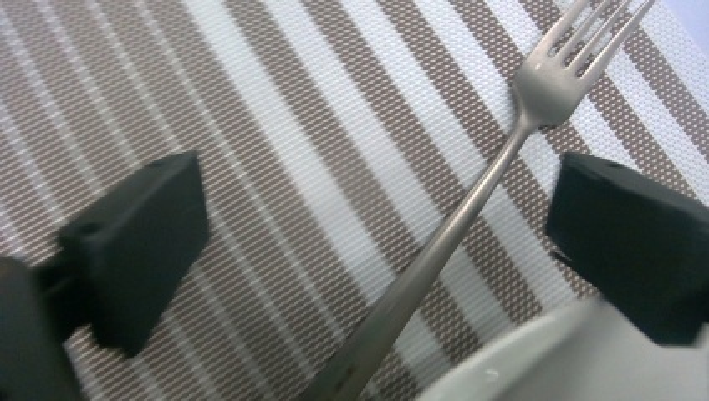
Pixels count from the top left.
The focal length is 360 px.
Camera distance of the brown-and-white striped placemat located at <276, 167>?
114mm.
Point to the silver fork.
<469, 209>
